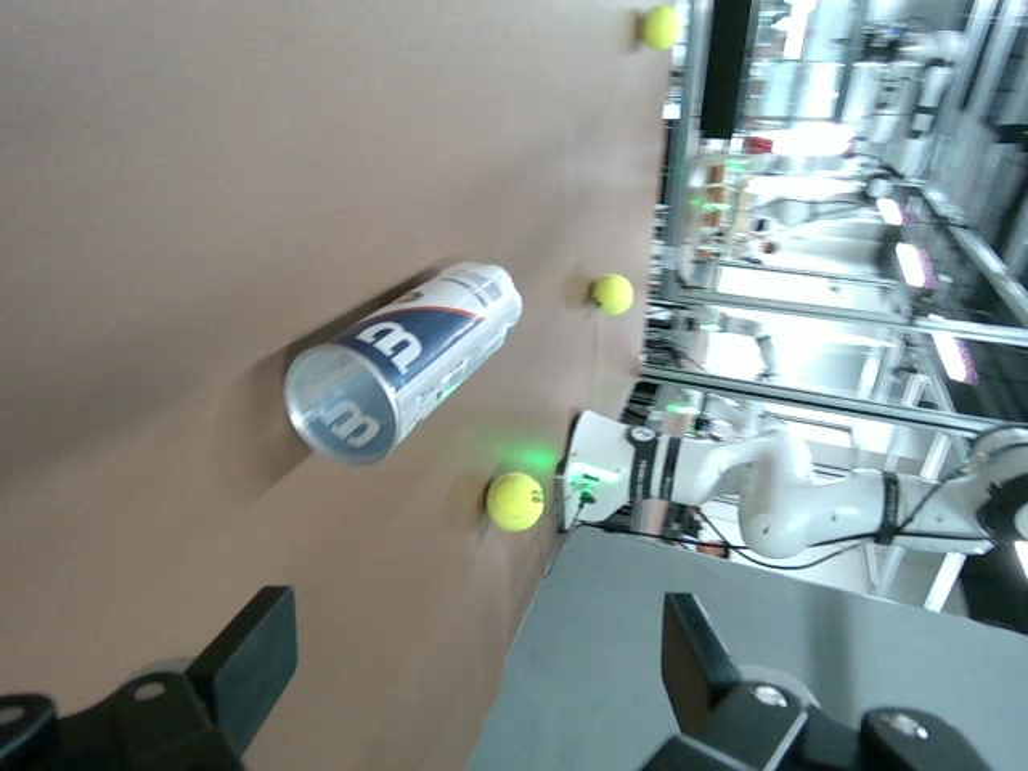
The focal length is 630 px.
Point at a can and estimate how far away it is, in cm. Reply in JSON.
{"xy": [365, 386], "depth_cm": 36.0}
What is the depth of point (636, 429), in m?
1.07
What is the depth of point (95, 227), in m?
0.24
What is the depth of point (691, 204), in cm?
225.5
